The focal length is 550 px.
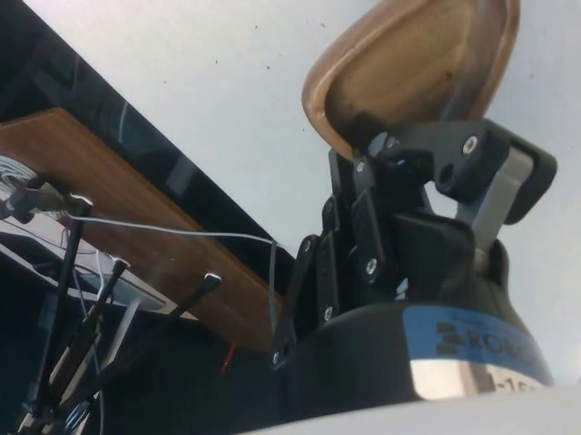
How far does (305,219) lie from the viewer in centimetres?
59.9

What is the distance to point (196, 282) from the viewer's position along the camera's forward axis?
1067 millimetres

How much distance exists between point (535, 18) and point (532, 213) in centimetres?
18.7

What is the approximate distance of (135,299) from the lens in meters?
1.416

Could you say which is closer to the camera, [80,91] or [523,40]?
[523,40]

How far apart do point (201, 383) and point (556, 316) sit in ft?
3.299

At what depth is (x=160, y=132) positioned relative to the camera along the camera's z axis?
21.92 inches

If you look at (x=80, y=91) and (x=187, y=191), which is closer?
(x=80, y=91)

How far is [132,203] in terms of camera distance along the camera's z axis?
33.05 inches

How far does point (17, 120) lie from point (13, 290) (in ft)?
4.374

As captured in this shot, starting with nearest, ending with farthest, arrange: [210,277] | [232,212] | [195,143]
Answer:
[195,143] < [232,212] < [210,277]

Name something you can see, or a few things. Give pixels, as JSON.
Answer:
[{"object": "cup", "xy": [418, 63]}]

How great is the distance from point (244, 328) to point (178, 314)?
0.941 ft

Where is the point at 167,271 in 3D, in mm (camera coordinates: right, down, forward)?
(-244, 87, 1084)

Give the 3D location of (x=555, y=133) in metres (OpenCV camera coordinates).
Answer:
(0.170, -0.061, 0.361)

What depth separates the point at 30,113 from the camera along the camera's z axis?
2.504 feet

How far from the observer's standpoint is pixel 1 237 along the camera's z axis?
56.11 inches

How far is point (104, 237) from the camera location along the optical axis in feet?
3.402
